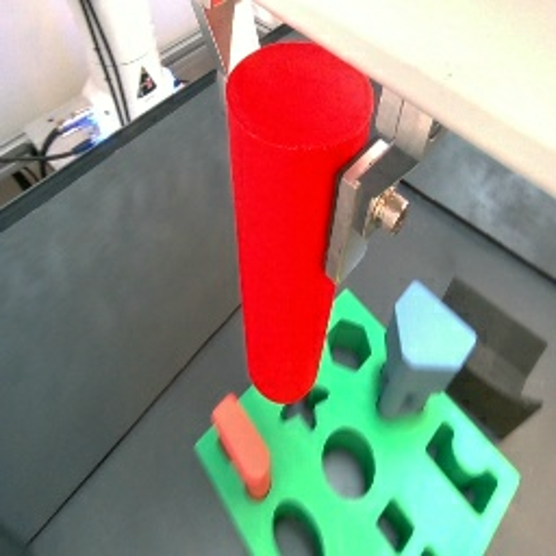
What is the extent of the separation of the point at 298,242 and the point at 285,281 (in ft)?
0.07

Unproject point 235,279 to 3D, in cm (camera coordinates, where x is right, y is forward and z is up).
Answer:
(-4.9, 47.0, 0.2)

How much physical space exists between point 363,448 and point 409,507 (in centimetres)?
5.8

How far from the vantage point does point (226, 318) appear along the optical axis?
46.4 centimetres

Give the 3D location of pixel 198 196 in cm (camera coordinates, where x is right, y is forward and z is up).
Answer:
(-9.4, 44.0, 8.2)

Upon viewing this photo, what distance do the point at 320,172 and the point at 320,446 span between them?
27.6 cm

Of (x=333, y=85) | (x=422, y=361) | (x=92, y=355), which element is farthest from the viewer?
(x=92, y=355)

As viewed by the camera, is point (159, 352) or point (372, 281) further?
point (372, 281)

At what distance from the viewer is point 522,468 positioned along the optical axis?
37.8cm

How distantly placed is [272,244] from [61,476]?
35.7 centimetres

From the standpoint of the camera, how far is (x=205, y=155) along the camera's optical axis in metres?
0.45

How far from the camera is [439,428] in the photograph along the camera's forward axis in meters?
0.36

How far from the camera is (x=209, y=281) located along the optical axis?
0.45 m

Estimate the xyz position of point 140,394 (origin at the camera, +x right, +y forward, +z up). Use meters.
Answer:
(-0.156, 0.404, -0.102)

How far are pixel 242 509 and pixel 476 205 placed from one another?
1.588 ft

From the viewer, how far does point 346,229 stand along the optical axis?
0.408 feet

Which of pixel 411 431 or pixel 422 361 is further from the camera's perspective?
pixel 411 431

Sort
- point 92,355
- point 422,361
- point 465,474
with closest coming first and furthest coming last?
point 422,361 → point 465,474 → point 92,355

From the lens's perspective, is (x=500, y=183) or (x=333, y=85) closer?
(x=333, y=85)

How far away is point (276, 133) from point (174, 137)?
0.35 metres

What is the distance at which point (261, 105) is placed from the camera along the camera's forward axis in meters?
0.12

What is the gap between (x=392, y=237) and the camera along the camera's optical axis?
54.0 cm

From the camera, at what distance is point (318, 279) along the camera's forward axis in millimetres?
157
